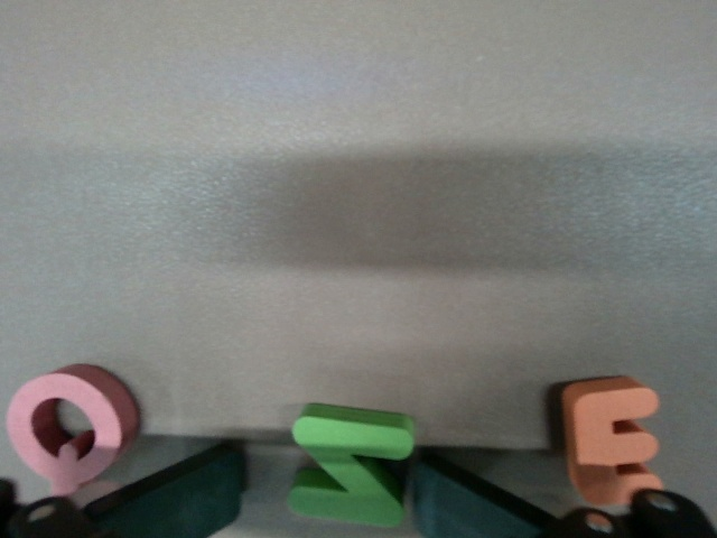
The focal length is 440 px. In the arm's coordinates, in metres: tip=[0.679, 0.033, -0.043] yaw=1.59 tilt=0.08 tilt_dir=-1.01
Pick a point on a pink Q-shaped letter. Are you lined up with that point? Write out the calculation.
Pink Q-shaped letter: at (71, 420)
Spot straight below the gripper: (334, 438)
Error right in the picture ≈ -0.072 m
Error up in the picture ≈ 0.025 m
Picture right, in the arm's axes = (cos(yaw), sin(yaw)) = (cos(1.59), sin(1.59)) = (-0.019, 1.000)
Picture up, in the arm's axes = (-sin(yaw), cos(yaw)) = (-1.000, -0.019)
Move = error right · picture right + error up · picture up = -0.072 · (-0.019, 1.000) + 0.025 · (-1.000, -0.019) = (-0.024, -0.072) m
New position = tip + move = (0.679, 0.033) + (-0.024, -0.072) = (0.655, -0.039) m
Distance to move = √((-0.024)² + (-0.072)²) = 0.076 m
Lined up (within 0.02 m)? 0.076 ≥ 0.02, so no
